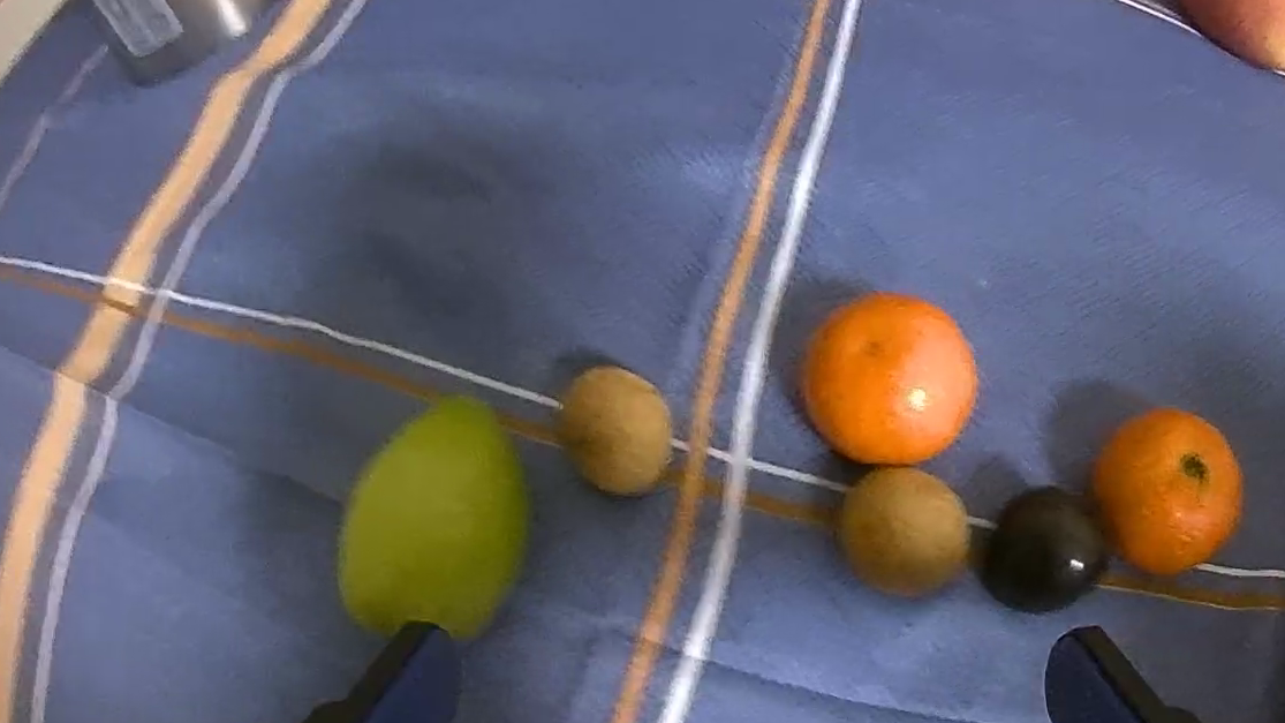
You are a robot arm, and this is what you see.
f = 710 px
Estimate the orange @ (891, 370)'s real width, not how big it looks in the image. A rough figure will do.
4 cm

Estimate how far from the lens the dark fruit @ (1044, 557) is. A rough figure will do.
13 cm

What depth would a depth sensor at the camera report for the orange @ (891, 370)? A rough figure will do.
14 cm

